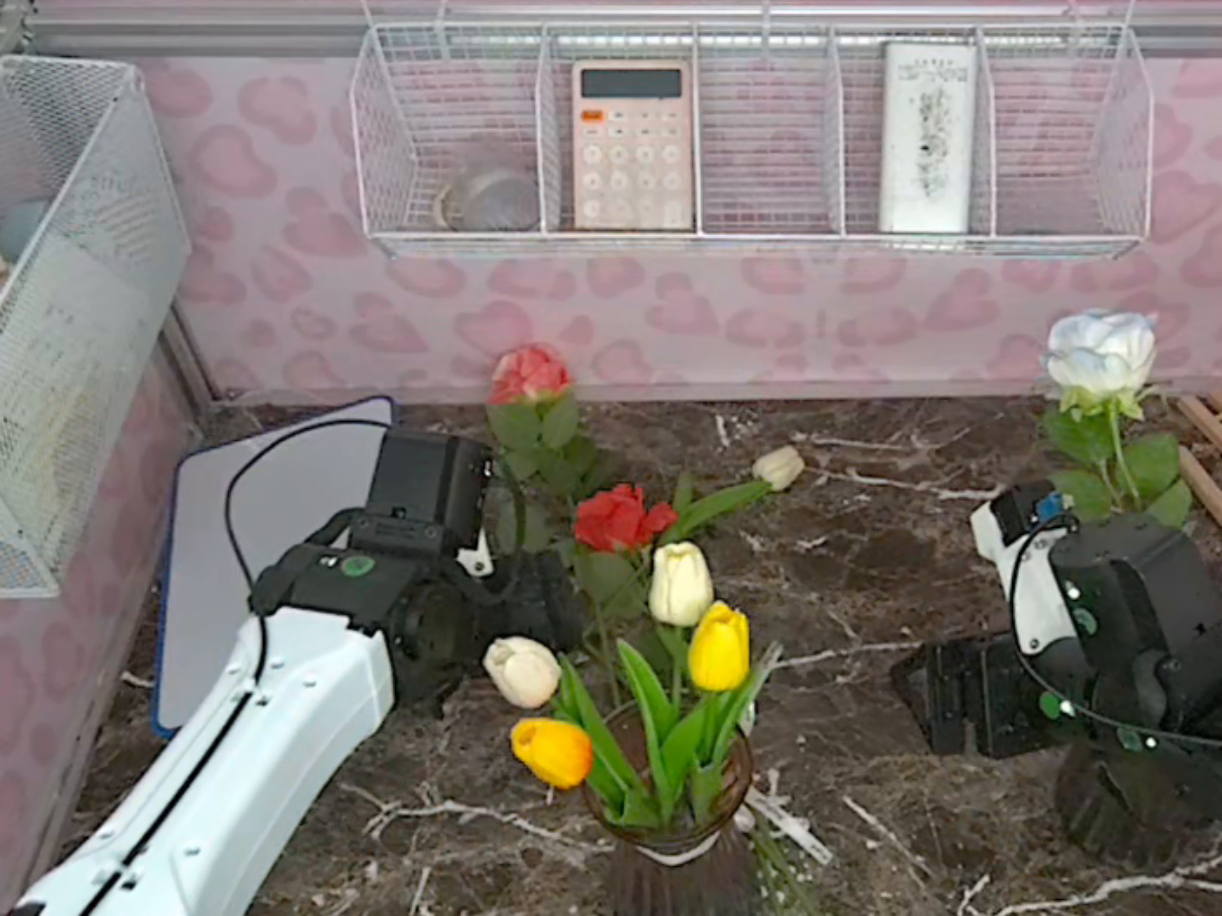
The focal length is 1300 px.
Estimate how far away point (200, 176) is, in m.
1.093
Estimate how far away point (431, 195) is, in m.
1.000
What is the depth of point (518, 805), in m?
0.966
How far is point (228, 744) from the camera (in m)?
0.519
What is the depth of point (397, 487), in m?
0.677
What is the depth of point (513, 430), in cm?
119.6
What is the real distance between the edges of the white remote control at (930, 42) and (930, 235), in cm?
13.5
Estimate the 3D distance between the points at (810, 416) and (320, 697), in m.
0.730
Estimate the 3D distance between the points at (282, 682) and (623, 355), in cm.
72.4
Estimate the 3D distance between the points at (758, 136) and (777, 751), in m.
0.480
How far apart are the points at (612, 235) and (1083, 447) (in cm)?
38.1
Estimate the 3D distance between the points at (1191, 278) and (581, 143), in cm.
57.2
